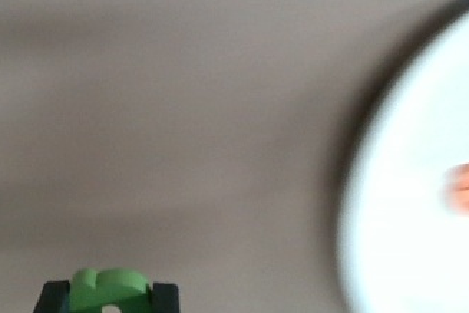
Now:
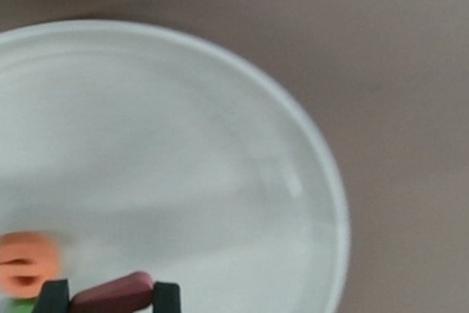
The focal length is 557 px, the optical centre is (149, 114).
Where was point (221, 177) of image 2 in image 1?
out of view
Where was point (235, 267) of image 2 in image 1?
out of view
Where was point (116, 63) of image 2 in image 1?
out of view
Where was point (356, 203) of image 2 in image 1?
out of view
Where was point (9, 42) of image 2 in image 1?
out of view
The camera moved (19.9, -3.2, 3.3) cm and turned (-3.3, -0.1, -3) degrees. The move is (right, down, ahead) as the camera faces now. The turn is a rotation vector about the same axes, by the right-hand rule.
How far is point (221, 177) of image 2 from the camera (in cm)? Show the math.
In image 1: out of view, so can't triangulate
Estimated depth: about 22.2 cm
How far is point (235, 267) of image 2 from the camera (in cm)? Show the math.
In image 1: out of view, so can't triangulate
Estimated depth: about 23.5 cm
